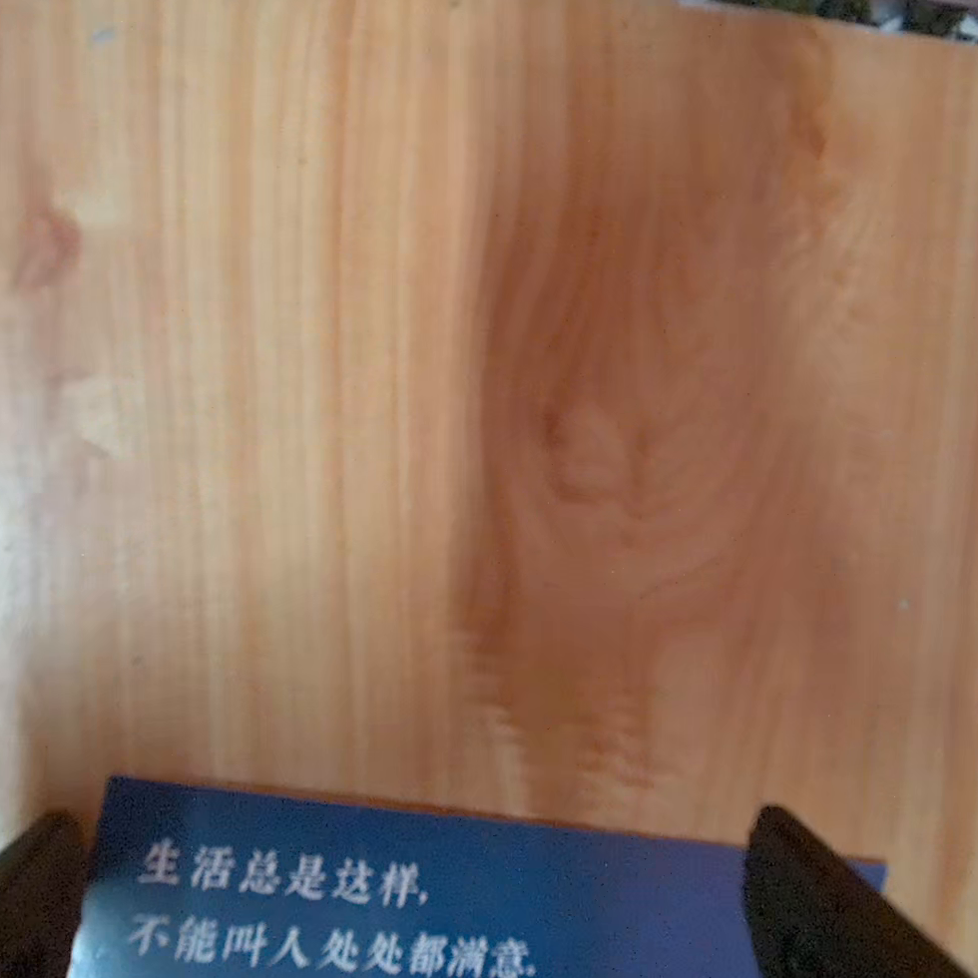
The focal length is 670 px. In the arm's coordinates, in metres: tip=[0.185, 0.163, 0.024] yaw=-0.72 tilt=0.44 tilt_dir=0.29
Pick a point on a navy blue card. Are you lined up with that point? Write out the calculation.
Navy blue card: at (303, 940)
Spot straight below the gripper: (394, 802)
Gap right in the image ~ -0.014 m
Gap up in the image ~ -0.019 m
Image right, in the arm's axes = (cos(yaw), sin(yaw)) = (cos(-0.72), sin(-0.72)) = (0.752, -0.659)
Image up, in the arm's axes = (-sin(yaw), cos(yaw)) = (0.659, 0.752)
Move = gap right * image right + gap up * image up = -0.014 * (0.752, -0.659) + (-0.019) * (0.659, 0.752) = (-0.023, -0.005) m
New position = tip + move = (0.185, 0.163) + (-0.023, -0.005) = (0.162, 0.158) m
Length of the move = sqrt((-0.023)**2 + (-0.005)**2) = 0.024 m
Lined up (within 0.02 m)? 0.024 >= 0.02, so no
